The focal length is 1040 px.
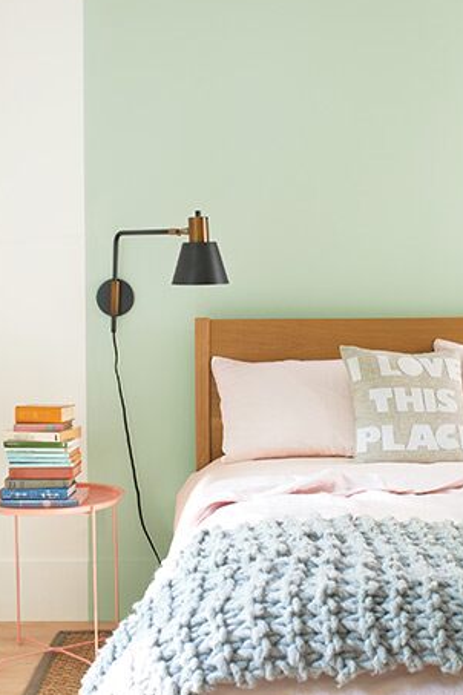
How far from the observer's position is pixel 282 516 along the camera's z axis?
2259 mm

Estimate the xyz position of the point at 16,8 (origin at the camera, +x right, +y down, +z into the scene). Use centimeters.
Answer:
(-74, -117, 358)

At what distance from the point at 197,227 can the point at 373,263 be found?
71 cm

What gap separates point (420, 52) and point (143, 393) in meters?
1.52

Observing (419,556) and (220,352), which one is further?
(220,352)

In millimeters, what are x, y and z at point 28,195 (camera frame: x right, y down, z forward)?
(-702, -524, 3577)

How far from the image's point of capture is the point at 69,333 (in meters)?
3.59

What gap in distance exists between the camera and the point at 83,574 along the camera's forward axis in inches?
142

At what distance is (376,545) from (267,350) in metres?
1.64

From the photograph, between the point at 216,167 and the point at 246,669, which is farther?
the point at 216,167

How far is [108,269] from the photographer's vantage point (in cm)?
359

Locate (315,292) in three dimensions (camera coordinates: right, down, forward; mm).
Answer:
(291, -192, 3623)

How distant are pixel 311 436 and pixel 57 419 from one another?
2.60ft

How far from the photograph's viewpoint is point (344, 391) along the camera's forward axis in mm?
3288

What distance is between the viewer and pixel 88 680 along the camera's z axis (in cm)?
188

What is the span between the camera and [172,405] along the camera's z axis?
142 inches

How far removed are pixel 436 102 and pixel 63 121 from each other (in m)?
1.29

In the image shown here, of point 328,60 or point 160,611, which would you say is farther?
point 328,60

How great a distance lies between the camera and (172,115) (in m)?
3.58

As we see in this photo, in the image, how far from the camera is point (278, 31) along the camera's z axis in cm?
359

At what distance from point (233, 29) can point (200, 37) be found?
119 millimetres
